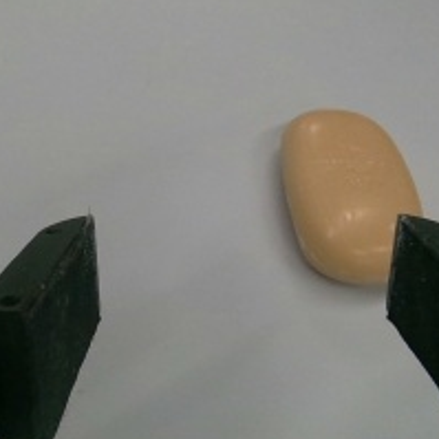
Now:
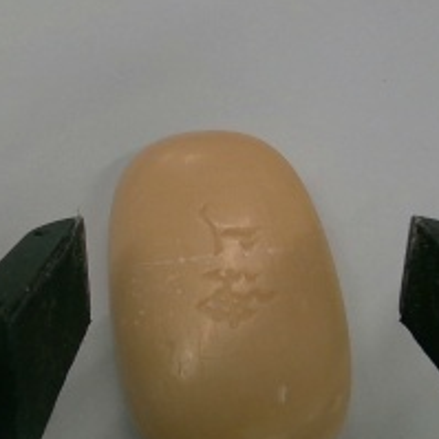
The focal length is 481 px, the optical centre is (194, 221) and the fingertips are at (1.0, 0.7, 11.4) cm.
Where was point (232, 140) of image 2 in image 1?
[355, 116]
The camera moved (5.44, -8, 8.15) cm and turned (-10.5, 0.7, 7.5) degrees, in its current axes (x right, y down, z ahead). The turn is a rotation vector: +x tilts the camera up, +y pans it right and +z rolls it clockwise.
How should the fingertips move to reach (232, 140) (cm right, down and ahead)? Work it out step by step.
Match in image 1: (355, 116)
Lens distortion: small
With the camera's turn undone = (355, 116) rotated by (10.5, -0.7, -7.5) degrees = (337, -2)
Shift in y = -2 - 140 = -142 px
Pixels from centre = -2 - 221 = -223 px
Depth = (focal length * move down - pixels from centre * move ahead) / shift = (481 * (-8) - (-223) * 8.15) / (-142) = (-3848 - (-1817.45)) / (-142) = -2030.55 / (-142) = 14.3 cm
Right of the camera = (x - centre x) * depth / focal length = (232 - 194) * 14.3 / 481 = 1.1 cm
Down from the camera = (y - centre y) * depth / focal length = (140 - 221) * 14.3 / 481 = -2.4 cm
Offset = (right, down, depth) - fingertips = (1.1, -2.4, 14.3) - (1.0, 0.7, 11.4) = (0.1, -3.1, 2.9) cm
Between the fingers? no
